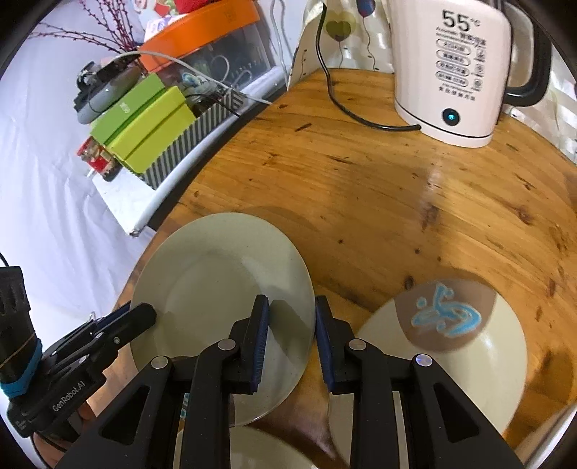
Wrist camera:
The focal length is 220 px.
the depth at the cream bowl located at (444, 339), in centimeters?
10.9
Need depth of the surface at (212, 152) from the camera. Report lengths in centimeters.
35.2
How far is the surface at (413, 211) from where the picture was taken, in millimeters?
164
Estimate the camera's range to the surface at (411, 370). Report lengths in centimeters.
6.1
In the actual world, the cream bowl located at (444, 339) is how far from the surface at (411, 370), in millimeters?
76
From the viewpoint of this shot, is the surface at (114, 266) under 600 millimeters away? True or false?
false
